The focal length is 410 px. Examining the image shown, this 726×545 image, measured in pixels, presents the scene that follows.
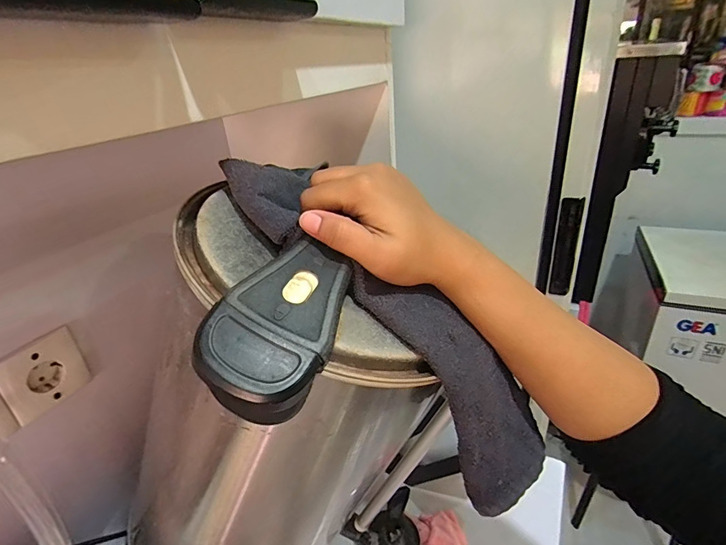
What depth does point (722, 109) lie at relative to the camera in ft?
5.035

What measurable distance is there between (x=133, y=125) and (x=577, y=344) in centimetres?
32.4

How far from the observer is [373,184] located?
0.896 ft

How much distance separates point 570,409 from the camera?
29.5 centimetres

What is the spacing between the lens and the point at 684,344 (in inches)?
50.35

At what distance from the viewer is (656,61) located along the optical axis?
1.006 metres

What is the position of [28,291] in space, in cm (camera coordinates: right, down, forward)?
(-40.9, 2.4, 49.7)

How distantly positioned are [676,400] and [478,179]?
541 mm

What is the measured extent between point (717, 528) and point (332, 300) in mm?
277

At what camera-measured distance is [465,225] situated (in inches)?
31.37

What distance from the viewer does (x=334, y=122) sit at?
0.588 meters

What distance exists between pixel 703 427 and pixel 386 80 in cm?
47.6

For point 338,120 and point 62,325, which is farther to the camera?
point 338,120

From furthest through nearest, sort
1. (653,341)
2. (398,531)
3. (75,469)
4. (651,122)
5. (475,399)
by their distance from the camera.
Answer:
(653,341) > (651,122) > (75,469) > (398,531) > (475,399)

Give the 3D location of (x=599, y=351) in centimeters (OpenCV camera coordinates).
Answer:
(17.3, 5.8, 29.7)

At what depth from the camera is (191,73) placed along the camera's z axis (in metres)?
0.267

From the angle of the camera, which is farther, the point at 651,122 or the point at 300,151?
the point at 651,122

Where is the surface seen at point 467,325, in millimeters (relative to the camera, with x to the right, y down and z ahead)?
(77, 39, 298)

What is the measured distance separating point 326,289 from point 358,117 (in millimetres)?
392

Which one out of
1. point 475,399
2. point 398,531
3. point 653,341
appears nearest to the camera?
point 475,399

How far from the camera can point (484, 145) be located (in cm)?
73.6

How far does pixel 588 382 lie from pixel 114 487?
0.652 m
